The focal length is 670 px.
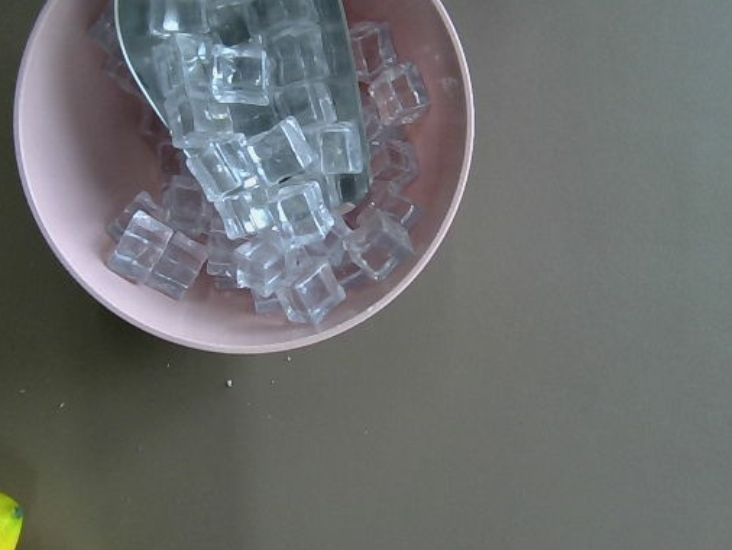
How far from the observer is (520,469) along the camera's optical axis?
393 millimetres

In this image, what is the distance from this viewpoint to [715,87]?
38.9 centimetres

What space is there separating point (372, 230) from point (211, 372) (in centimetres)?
14.0

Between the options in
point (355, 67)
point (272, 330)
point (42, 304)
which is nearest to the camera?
point (355, 67)

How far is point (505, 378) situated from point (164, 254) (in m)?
0.204

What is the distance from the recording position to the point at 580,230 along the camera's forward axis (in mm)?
389

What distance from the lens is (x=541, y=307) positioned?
15.34 inches

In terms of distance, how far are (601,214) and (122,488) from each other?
1.041ft

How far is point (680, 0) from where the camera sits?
1.265 ft

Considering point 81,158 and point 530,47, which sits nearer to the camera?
point 81,158

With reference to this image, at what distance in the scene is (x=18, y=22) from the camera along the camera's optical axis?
37.1cm

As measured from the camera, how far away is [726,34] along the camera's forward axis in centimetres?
38.8

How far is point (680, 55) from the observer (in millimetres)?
387

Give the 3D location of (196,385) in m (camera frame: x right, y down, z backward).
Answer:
(-0.098, 0.064, -0.383)

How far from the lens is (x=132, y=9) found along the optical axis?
28.2 centimetres

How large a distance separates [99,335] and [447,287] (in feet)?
0.665

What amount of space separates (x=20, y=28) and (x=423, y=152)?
0.797 ft

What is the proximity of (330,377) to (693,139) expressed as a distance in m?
0.247

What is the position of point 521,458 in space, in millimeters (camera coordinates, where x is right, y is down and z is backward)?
(89, 105, -393)

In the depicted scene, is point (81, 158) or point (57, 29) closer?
point (57, 29)

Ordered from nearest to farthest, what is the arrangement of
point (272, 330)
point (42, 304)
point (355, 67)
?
point (355, 67) → point (272, 330) → point (42, 304)

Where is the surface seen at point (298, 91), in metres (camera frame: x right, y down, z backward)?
(-0.030, -0.081, -0.292)

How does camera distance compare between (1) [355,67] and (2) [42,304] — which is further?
(2) [42,304]
